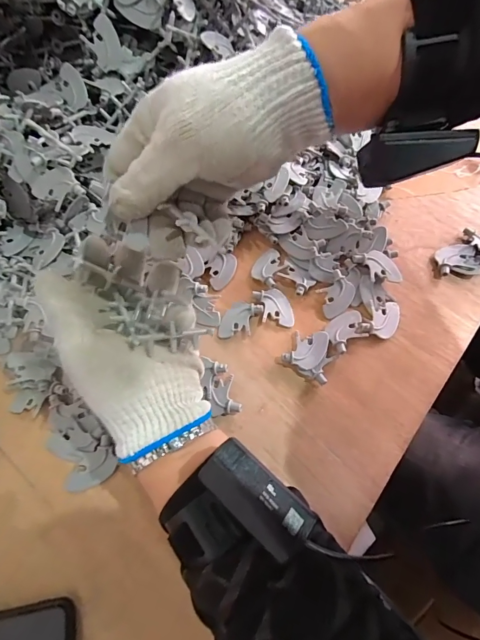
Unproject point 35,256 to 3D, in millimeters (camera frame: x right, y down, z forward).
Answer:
(-208, -65, 365)

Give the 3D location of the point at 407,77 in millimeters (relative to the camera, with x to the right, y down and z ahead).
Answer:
(98, -141, 209)

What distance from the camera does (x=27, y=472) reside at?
29.9cm

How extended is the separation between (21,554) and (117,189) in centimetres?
27.7

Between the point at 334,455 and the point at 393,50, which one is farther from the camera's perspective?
the point at 334,455

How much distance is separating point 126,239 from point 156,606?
26.4 cm

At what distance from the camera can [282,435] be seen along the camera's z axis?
312mm

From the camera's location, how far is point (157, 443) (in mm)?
238

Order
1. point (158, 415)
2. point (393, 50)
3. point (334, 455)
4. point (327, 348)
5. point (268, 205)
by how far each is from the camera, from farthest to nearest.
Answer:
1. point (268, 205)
2. point (327, 348)
3. point (334, 455)
4. point (158, 415)
5. point (393, 50)

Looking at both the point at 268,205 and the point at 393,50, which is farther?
the point at 268,205

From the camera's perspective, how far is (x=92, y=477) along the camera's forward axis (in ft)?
0.968

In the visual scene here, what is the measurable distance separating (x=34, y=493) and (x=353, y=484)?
0.261m

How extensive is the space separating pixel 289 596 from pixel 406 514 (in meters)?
0.203

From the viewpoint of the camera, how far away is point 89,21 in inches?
13.83

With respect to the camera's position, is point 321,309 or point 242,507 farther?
point 321,309

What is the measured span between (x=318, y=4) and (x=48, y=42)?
0.350 meters

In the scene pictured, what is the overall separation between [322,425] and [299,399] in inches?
1.15

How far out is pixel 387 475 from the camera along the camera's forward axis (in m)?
0.297

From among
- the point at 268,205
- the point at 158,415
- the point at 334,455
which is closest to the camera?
the point at 158,415

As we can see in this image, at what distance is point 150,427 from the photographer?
24.2 centimetres

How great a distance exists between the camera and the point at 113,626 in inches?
10.17

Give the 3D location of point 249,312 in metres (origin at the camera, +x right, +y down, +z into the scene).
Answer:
(0.009, -0.008, 0.352)

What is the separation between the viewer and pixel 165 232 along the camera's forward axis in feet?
0.803
